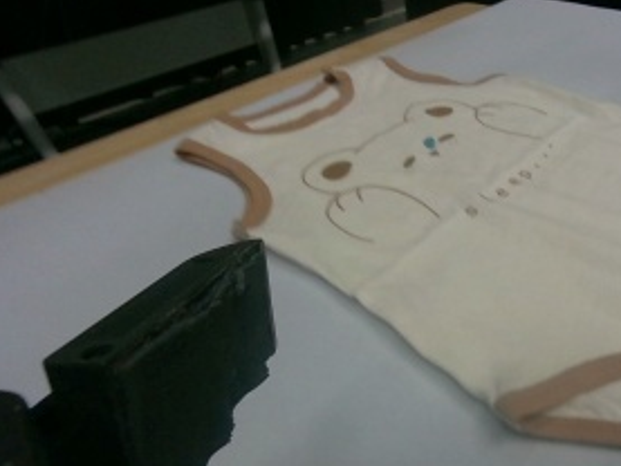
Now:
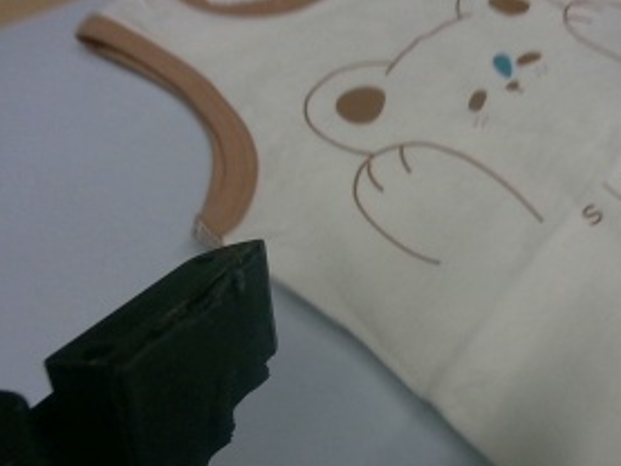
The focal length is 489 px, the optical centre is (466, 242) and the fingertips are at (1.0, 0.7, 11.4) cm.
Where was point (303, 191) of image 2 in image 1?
[296, 213]
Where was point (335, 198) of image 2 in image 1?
[315, 215]
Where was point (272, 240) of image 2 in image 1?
[275, 234]
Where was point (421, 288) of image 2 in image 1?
[359, 252]
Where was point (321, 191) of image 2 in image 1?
[307, 212]
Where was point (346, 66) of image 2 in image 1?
[330, 152]
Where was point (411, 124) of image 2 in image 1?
[366, 177]
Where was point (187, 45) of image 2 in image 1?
[236, 150]
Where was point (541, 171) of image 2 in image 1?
[442, 192]
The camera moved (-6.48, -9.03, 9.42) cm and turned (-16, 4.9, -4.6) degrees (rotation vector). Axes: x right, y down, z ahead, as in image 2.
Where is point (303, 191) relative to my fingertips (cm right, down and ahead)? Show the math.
Match in image 1: (296, 213)
Lens distortion: small
Corrected for the turn = (296, 213) rotated by (16, -4.9, 4.6) degrees = (244, 49)
Parallax in y = 49 - 191 = -142 px
Pixels from centre = 49 - 242 = -193 px
Depth = (focal length * move down - pixels from centre * move ahead) / parallax = (489 * (-9.03) - (-193) * 9.42) / (-142) = (-4415.67 - (-1818.06)) / (-142) = -2597.61 / (-142) = 18.3 cm
Right of the camera = (x - centre x) * depth / focal length = (303 - 466) * 18.3 / 489 = -6.1 cm
Down from the camera = (y - centre y) * depth / focal length = (191 - 242) * 18.3 / 489 = -1.9 cm
From the fingertips = (right, down, depth) - fingertips = (-6.1, -1.9, 18.3) - (1.0, 0.7, 11.4) = (-7.1, -2.6, 6.9) cm
Between the fingers? no
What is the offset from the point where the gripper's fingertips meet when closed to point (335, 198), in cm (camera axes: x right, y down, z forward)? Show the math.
Match in image 1: (315, 215)
Lens distortion: small
Corrected for the turn = (315, 215) rotated by (16, -4.9, 4.6) degrees = (265, 53)
Parallax in y = 53 - 198 = -145 px
Pixels from centre = 53 - 242 = -189 px
Depth = (focal length * move down - pixels from centre * move ahead) / parallax = (489 * (-9.03) - (-189) * 9.42) / (-145) = (-4415.67 - (-1780.38)) / (-145) = -2635.29 / (-145) = 18.2 cm
Right of the camera = (x - centre x) * depth / focal length = (335 - 466) * 18.2 / 489 = -4.9 cm
Down from the camera = (y - centre y) * depth / focal length = (198 - 242) * 18.2 / 489 = -1.6 cm
From the fingertips = (right, down, depth) - fingertips = (-4.9, -1.6, 18.2) - (1.0, 0.7, 11.4) = (-5.9, -2.3, 6.8) cm
Between the fingers? no
